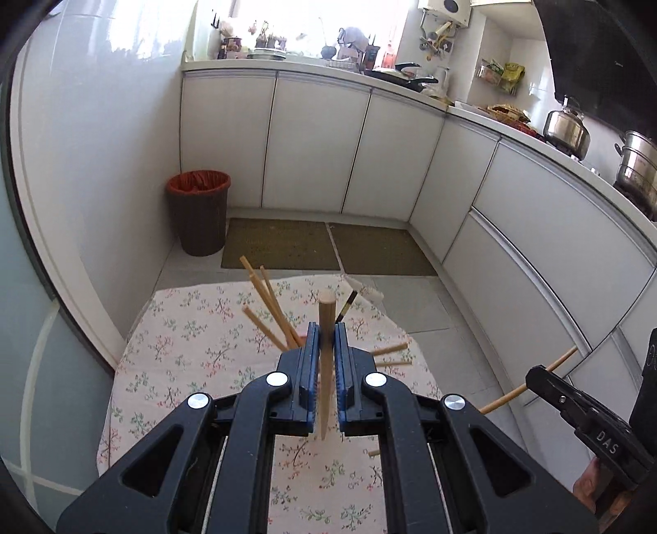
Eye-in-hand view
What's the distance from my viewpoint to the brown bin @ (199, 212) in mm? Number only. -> 834
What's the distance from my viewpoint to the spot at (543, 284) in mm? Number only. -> 570
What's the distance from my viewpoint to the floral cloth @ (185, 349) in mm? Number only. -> 400
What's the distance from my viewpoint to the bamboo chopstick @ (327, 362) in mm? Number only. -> 130
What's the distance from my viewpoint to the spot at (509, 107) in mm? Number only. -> 858
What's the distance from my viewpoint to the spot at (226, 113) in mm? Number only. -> 847
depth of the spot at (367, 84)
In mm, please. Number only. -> 849
